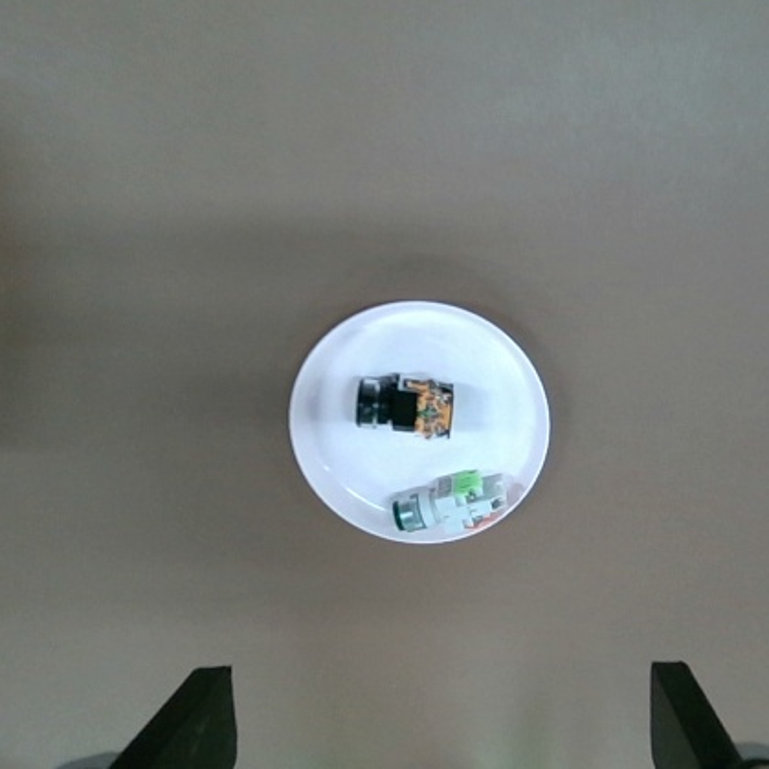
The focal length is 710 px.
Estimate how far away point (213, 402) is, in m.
0.517
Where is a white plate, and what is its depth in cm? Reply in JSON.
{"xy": [356, 467], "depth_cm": 53.1}
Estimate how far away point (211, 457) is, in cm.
53.2
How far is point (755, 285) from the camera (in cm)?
49.0
